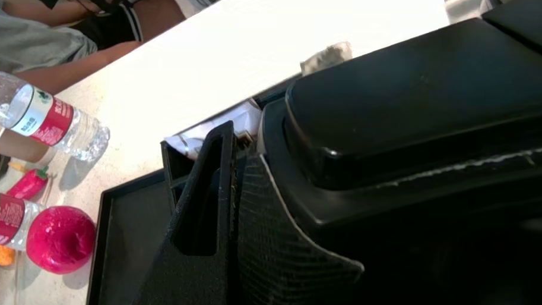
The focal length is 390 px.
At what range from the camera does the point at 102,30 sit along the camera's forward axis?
1.15 meters

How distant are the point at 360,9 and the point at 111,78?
0.41 metres

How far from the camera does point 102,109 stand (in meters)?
0.58

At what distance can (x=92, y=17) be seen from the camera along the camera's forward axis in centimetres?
113.1

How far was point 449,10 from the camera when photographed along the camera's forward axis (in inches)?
13.31

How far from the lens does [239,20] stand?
478 mm

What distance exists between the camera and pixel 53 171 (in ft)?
1.94

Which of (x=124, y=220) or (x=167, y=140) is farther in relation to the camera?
(x=124, y=220)

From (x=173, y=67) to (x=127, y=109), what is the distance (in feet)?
0.31

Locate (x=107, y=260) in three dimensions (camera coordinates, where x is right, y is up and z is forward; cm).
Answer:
(-19.2, -12.7, 43.7)

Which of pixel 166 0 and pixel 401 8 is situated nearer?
pixel 401 8

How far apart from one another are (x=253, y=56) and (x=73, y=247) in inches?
11.79

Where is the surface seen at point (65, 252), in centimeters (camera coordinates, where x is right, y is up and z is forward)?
(-23.2, -11.3, 41.5)

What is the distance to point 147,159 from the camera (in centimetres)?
47.8

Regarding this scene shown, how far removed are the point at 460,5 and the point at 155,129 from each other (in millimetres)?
357

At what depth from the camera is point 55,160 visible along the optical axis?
60.6cm

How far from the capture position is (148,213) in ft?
1.42

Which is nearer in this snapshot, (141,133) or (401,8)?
(401,8)

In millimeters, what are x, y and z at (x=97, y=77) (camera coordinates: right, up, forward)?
(-296, 127, 637)

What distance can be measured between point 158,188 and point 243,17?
0.23m

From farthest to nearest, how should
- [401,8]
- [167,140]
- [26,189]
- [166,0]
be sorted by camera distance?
[166,0] → [26,189] → [401,8] → [167,140]

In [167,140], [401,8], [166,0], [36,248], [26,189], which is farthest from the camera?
[166,0]

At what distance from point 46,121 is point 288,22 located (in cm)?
32.5
